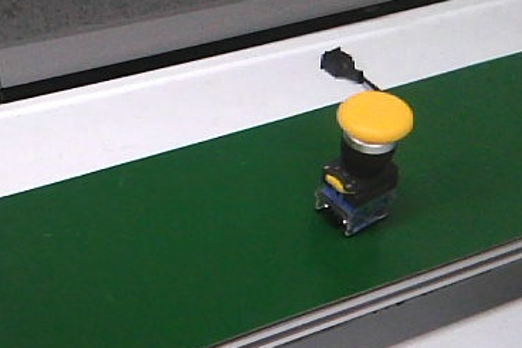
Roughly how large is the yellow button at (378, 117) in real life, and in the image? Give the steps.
True span ~ 3.5 cm
Edge pixels: (338, 117), (412, 117)
Apparent span = 412 - 338 = 74 px
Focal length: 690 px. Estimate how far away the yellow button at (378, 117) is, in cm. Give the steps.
Depth = focal length * true span / apparent span = 690 * 3.5 / 74 = 32.6 cm
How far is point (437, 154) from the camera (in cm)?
44.4
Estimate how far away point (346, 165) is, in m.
0.371
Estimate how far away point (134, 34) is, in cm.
59.3
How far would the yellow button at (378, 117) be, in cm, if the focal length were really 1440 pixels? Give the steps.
Depth = focal length * true span / apparent span = 1440 * 3.5 / 74 = 68.1 cm
